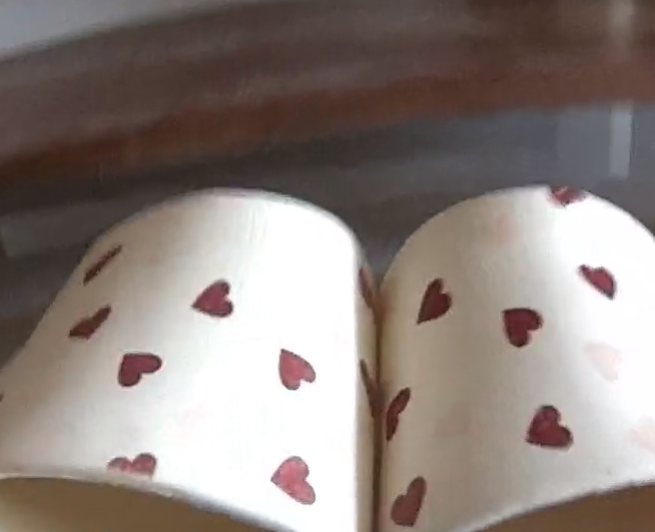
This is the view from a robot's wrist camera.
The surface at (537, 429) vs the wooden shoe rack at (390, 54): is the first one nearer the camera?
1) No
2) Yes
2
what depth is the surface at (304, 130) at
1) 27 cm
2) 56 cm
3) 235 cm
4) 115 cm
1
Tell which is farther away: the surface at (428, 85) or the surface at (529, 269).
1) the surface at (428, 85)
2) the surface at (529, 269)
1
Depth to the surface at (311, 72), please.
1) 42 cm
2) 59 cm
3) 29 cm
3
